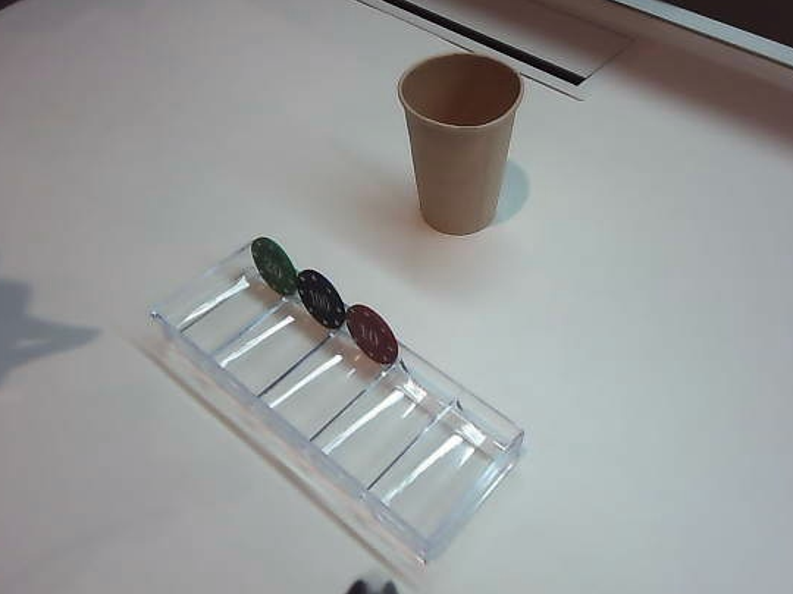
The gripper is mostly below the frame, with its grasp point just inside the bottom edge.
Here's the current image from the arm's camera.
Question: left or right of the gripper, the tan paper cup?
Answer: To grasp the tan paper cup, the jaws have to slide right.

Question: Is the tan paper cup beyond where the jaws end up after a 40 cm advance along their pointing direction? Answer yes or no.
Answer: no

